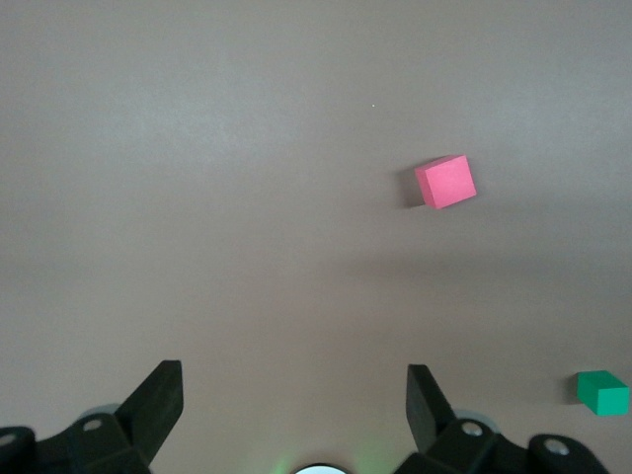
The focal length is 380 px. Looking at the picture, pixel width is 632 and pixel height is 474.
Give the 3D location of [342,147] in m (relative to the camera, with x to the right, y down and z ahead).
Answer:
(0.035, -0.143, 0.587)

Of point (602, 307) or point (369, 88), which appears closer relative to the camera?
point (369, 88)

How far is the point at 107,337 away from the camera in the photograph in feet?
2.162

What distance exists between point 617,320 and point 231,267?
654 mm

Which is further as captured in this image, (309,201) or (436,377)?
(436,377)

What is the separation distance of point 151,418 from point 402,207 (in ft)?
1.730

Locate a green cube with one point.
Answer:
(602, 392)

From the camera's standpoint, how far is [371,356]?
0.660 meters

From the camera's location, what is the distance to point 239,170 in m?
0.596

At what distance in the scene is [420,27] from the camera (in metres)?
0.549

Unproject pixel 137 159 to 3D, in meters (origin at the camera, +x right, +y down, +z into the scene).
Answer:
(-0.283, -0.128, 0.595)

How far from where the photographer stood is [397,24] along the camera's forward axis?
54.9 centimetres

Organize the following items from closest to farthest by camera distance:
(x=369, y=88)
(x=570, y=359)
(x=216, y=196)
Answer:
(x=369, y=88)
(x=216, y=196)
(x=570, y=359)

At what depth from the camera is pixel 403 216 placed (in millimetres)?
608

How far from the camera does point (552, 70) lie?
559 mm

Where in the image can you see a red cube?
(446, 181)

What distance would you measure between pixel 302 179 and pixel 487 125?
292 millimetres

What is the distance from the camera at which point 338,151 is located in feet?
1.928

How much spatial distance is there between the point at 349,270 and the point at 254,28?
0.392m
